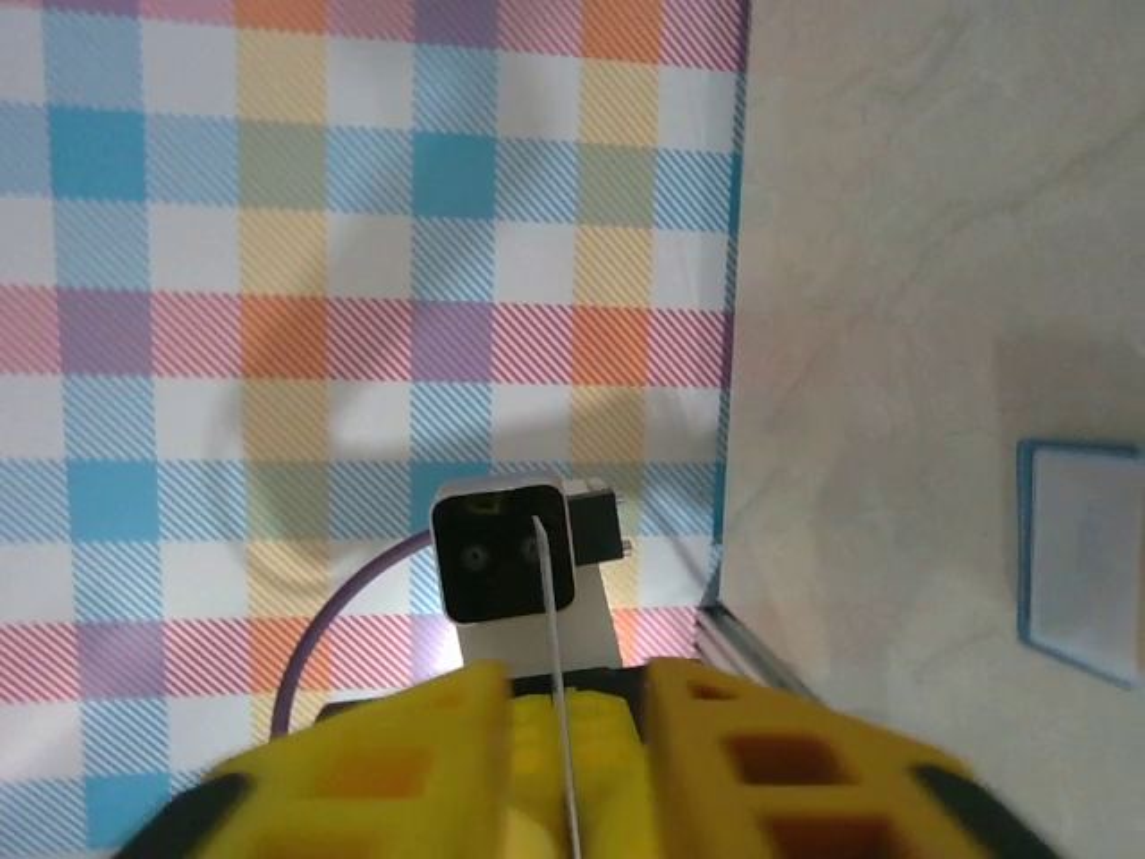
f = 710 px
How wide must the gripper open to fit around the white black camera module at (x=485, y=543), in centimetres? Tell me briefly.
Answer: The white black camera module at (x=485, y=543): about 4.1 centimetres.
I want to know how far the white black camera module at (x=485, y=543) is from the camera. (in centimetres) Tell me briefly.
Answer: About 21.2 centimetres from the camera.
